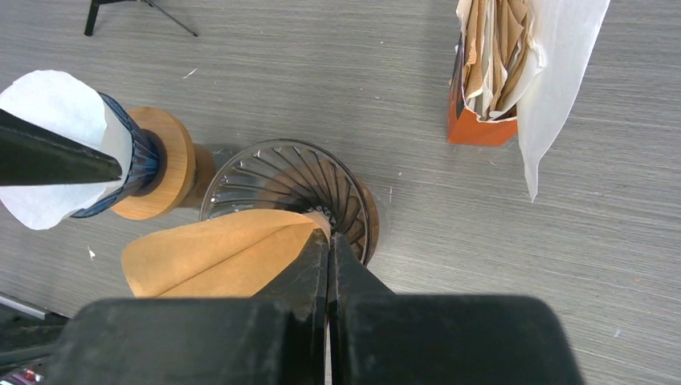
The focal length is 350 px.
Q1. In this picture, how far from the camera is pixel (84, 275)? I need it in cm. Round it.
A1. 50

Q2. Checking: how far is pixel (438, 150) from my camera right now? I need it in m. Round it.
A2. 0.38

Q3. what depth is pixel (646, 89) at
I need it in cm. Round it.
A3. 33

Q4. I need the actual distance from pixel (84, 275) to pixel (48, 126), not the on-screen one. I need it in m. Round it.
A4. 0.36

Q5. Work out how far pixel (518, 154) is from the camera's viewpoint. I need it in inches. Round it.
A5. 14

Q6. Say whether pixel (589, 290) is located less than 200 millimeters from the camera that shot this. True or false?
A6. False.

